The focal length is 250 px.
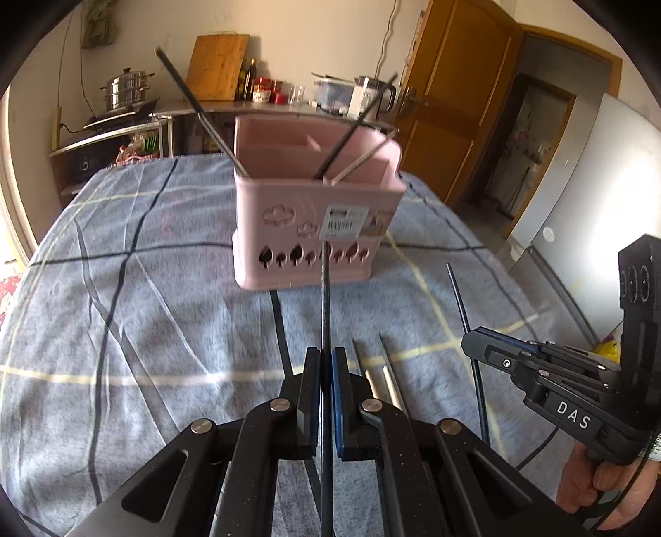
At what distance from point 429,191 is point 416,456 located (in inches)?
23.08

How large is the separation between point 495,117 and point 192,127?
6.389 ft

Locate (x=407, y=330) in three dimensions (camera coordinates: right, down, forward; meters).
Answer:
(0.078, 0.040, 0.238)

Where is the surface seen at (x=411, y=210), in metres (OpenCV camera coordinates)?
(0.153, -0.144, 0.428)

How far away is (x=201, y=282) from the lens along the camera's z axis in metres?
0.223

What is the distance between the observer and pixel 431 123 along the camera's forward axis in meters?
1.179

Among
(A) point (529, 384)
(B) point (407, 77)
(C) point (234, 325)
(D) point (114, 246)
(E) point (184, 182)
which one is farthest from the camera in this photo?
(B) point (407, 77)

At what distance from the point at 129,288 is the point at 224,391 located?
145 mm

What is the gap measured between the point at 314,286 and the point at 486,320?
0.215 m

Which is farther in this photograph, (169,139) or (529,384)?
(169,139)

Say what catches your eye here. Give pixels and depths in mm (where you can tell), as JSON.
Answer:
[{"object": "pink utensil holder", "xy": [313, 224], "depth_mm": 205}, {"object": "wooden door", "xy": [455, 103], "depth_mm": 1081}, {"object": "steel pot", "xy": [124, 89]}, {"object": "cutting board", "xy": [217, 66]}, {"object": "kettle", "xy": [369, 97]}, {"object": "black chopstick", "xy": [326, 297]}]

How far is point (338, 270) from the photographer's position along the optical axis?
25.9cm

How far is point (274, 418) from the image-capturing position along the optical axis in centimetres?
7.2

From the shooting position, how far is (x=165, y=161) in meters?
0.389

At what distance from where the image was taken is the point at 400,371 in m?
0.207

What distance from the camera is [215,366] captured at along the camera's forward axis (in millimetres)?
173

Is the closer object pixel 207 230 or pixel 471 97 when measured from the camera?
pixel 207 230

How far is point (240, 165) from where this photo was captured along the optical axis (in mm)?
156
